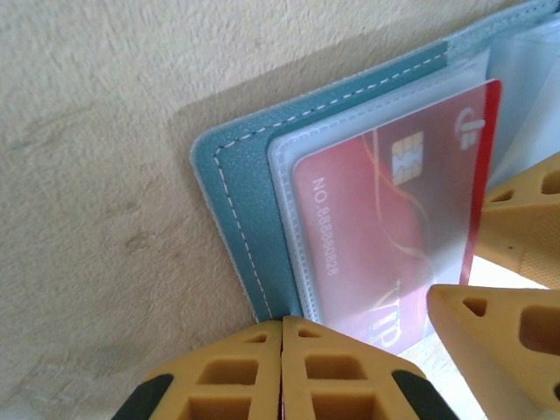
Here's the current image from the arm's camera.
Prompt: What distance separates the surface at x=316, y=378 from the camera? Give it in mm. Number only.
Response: 74

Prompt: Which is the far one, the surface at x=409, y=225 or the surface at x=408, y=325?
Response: surface at x=408, y=325

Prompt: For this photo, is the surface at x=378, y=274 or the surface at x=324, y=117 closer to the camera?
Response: surface at x=324, y=117

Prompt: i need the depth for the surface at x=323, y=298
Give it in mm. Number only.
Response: 86

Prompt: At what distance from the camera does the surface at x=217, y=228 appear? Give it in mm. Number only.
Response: 72

